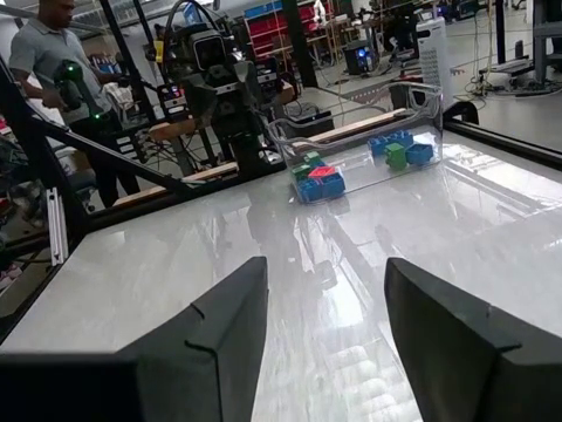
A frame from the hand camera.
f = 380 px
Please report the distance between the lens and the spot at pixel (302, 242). 48.8 centimetres from the camera.
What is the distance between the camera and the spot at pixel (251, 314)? Roughly 8.0 centimetres from the viewpoint.
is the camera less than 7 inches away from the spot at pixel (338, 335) No
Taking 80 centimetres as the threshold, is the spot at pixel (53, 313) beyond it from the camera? No
